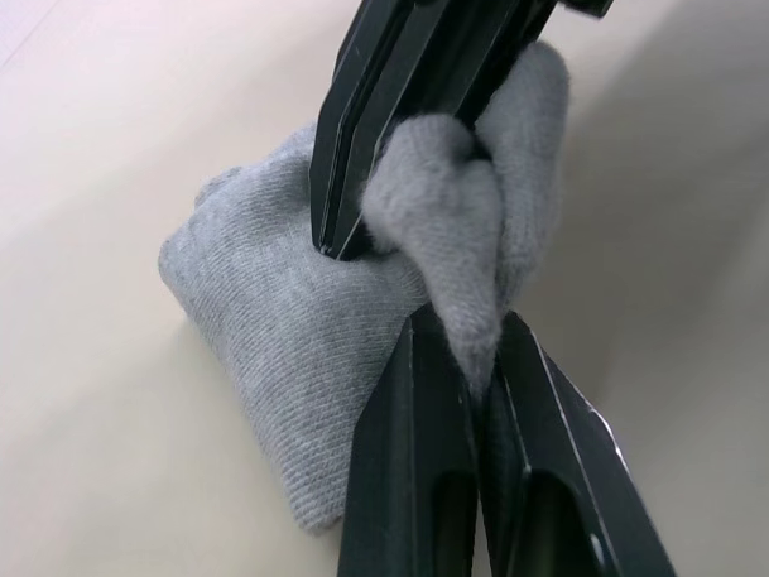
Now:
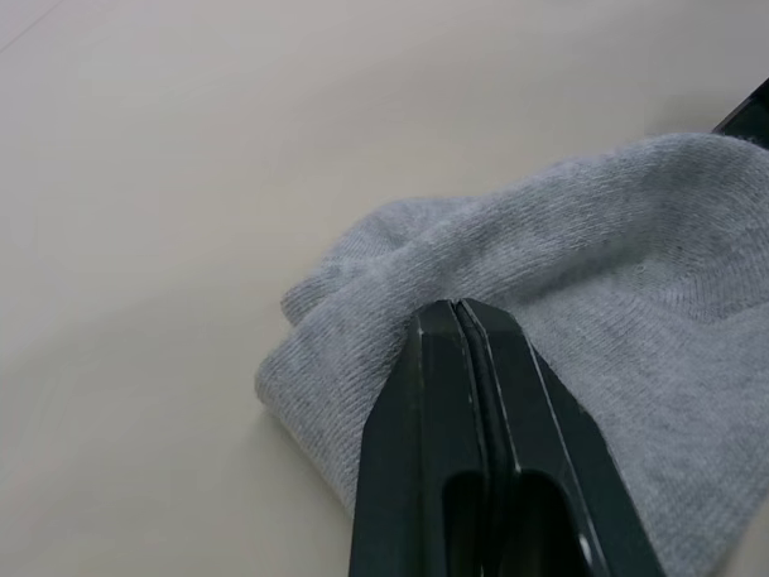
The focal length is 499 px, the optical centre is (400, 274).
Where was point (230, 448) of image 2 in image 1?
[174, 338]
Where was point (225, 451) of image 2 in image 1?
[170, 341]
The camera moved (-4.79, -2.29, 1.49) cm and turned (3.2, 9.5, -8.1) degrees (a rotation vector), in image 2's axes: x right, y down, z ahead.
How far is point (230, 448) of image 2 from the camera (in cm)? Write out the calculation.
In image 1: (174, 338)
Lens distortion: small
Without the rotation = (174, 338) rotated by (-3.2, -9.5, 8.1) degrees = (53, 332)
Disparity in x = 53 − 230 = -177 px
Pixels from centre = 53 − 400 = -347 px
Depth = (focal length × move right − pixels from centre × move ahead) / disparity = (499 × (-4.79) − (-347) × 1.49) / (-177) = (-2390.21 − (-517.03)) / (-177) = -1873.18 / (-177) = 10.6 cm
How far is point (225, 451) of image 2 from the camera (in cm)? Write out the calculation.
In image 1: (170, 341)
Lens distortion: small
Without the rotation = (170, 341) rotated by (-3.2, -9.5, 8.1) degrees = (48, 335)
Disparity in x = 48 − 225 = -177 px
Pixels from centre = 48 − 400 = -352 px
Depth = (focal length × move right − pixels from centre × move ahead) / disparity = (499 × (-4.79) − (-352) × 1.49) / (-177) = (-2390.21 − (-524.48)) / (-177) = -1865.73 / (-177) = 10.5 cm
